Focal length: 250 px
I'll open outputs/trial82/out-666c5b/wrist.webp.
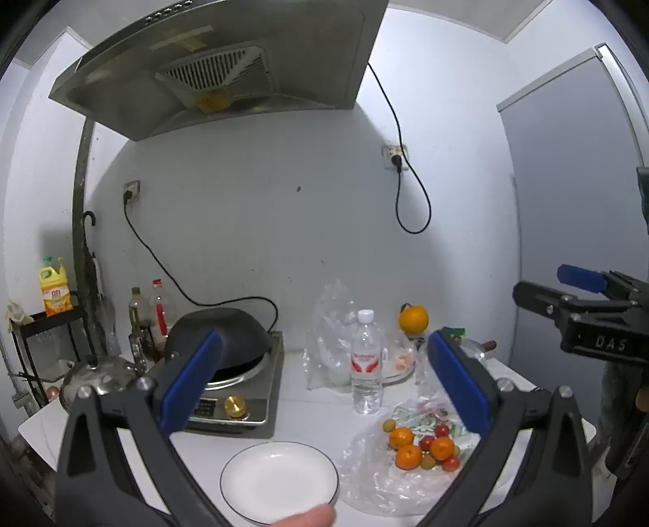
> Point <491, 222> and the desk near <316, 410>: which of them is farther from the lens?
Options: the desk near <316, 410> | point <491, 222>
point <491, 222>
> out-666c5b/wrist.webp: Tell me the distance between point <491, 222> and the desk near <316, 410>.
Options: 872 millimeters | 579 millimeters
872 millimeters
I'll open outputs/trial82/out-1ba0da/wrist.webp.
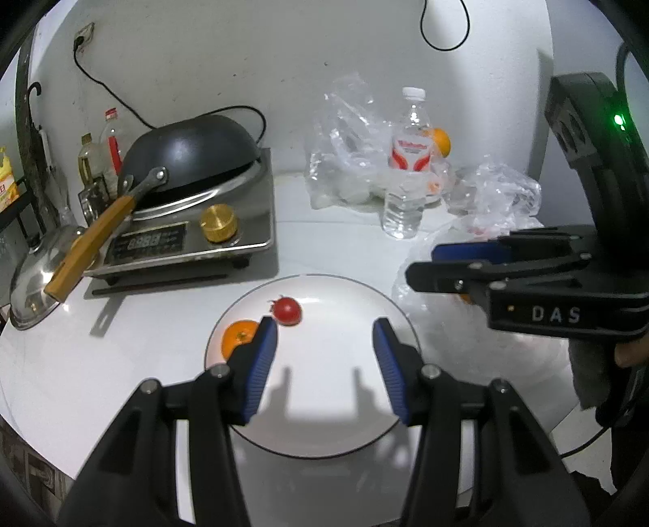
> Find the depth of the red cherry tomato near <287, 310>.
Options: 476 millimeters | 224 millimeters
224 millimeters
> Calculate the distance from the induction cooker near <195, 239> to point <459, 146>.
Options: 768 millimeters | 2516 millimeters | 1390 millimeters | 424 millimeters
768 millimeters
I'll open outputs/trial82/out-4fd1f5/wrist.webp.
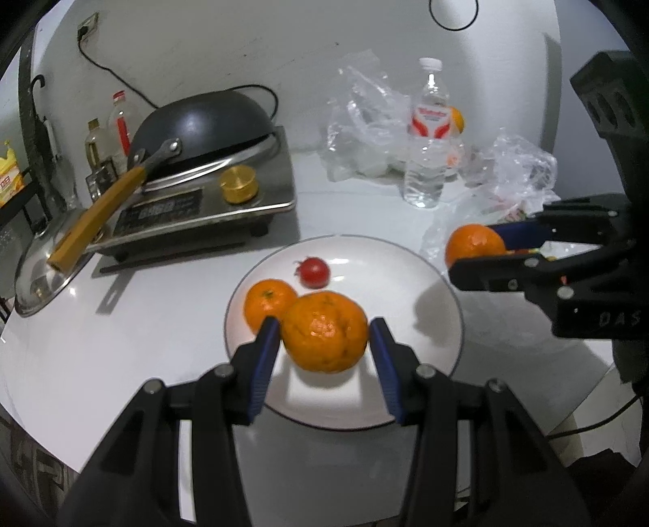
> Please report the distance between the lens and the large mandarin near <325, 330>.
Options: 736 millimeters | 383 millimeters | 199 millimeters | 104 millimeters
104 millimeters
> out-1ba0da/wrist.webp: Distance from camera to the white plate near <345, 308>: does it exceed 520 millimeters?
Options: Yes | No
No
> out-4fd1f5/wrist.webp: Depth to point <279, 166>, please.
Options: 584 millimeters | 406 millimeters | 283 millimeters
283 millimeters
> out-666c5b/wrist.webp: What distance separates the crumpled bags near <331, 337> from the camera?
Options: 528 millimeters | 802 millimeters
528 millimeters
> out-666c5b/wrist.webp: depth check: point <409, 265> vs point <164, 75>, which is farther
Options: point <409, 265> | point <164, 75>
point <409, 265>
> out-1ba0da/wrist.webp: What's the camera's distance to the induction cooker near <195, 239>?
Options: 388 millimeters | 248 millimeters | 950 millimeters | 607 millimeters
248 millimeters
